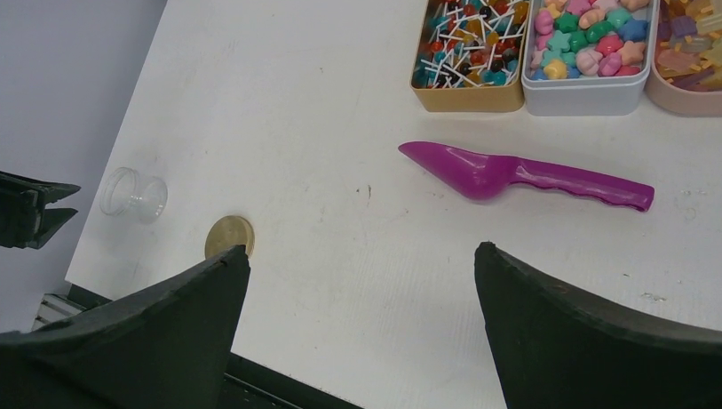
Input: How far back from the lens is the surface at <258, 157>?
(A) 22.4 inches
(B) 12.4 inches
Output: A
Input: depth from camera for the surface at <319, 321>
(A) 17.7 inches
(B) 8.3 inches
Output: A
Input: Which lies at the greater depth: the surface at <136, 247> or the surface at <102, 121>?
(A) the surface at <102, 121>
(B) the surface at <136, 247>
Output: A
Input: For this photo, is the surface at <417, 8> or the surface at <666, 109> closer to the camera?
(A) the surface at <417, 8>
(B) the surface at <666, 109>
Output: B
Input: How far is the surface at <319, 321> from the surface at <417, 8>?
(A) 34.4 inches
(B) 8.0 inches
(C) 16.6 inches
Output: C
